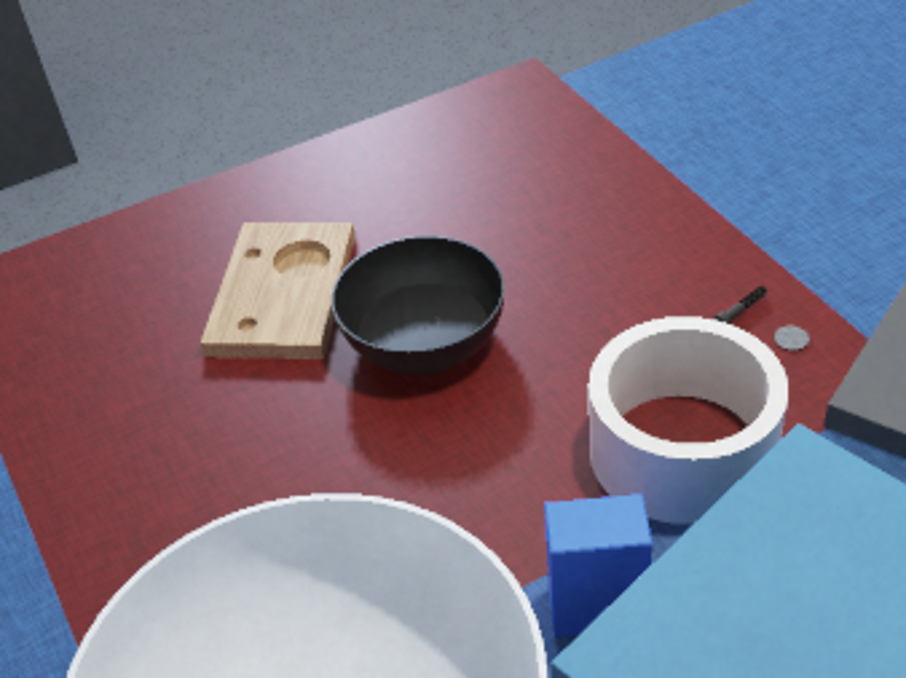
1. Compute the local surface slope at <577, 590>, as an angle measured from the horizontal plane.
around 90°
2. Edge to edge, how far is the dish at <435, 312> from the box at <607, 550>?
around 13.7 cm
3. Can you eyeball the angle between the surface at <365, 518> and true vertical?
around 3°
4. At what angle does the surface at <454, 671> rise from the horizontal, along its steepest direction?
around 43°
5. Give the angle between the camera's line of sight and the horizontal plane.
around 43°
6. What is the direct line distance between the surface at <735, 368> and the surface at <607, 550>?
around 15.4 cm
